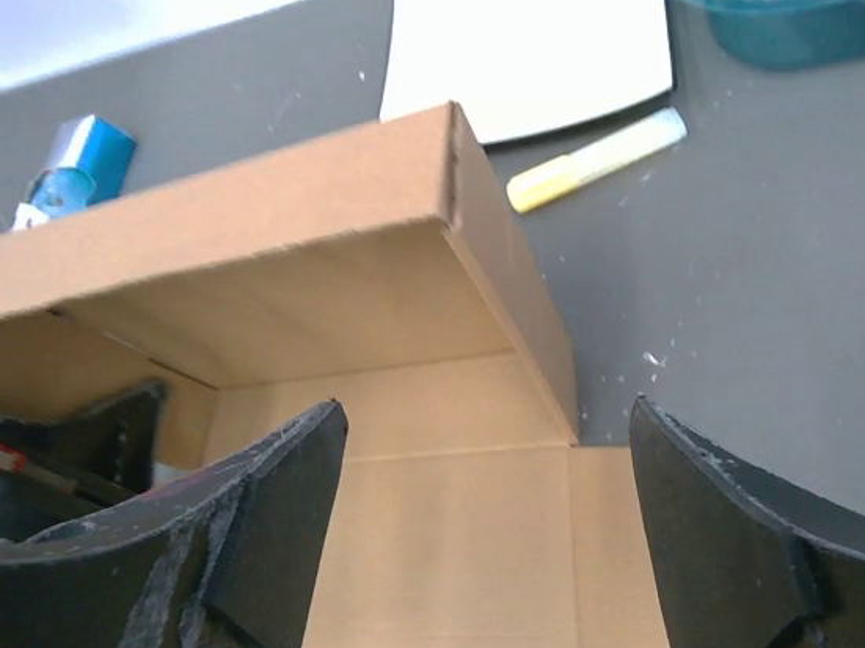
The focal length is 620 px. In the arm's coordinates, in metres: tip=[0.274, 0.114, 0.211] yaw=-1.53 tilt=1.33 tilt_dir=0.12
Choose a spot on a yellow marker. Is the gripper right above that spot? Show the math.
Yellow marker: at (597, 160)
Going straight down, the gripper lands at: (618, 524)
Offset right in the picture: about 0.008 m (measured parallel to the ground, though from here the point appears left of the landing spot)
Offset up in the picture: about 0.220 m
Picture right, in the arm's axes = (cos(yaw), sin(yaw)) = (cos(-1.53), sin(-1.53)) = (0.041, -0.999)
Picture up, in the arm's axes = (-sin(yaw), cos(yaw)) = (0.999, 0.041)
Move = offset right * picture right + offset up * picture up = 0.008 * (0.041, -0.999) + 0.220 * (0.999, 0.041) = (0.220, 0.001) m
Goal = tip + move = (0.274, 0.114) + (0.220, 0.001) = (0.494, 0.115) m
Length of the move = sqrt(0.220^2 + 0.001^2) = 0.220 m
Lined up (within 0.02 m)? 0.220 >= 0.02, so no
